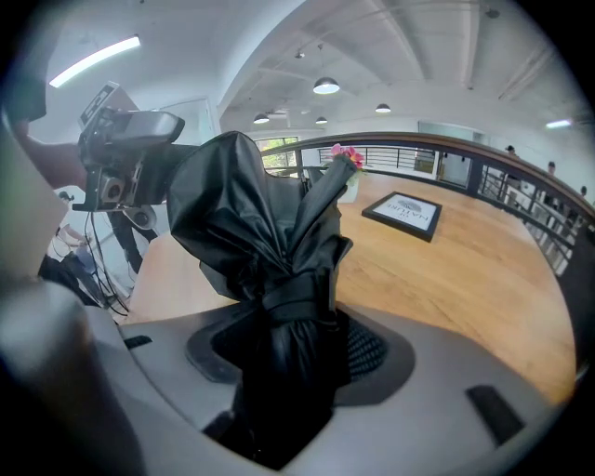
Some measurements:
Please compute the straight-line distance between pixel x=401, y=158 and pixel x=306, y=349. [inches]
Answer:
About 254.3 inches.
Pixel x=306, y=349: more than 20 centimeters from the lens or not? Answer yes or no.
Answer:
No
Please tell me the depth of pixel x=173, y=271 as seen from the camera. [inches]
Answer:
Somewhere near 8.4 inches.
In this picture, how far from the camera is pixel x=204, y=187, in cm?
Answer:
I'd say 9.0 centimeters.
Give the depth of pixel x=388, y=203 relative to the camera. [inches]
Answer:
Roughly 12.8 inches.
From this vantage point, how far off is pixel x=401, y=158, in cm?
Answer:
It's 431.1 centimeters away.
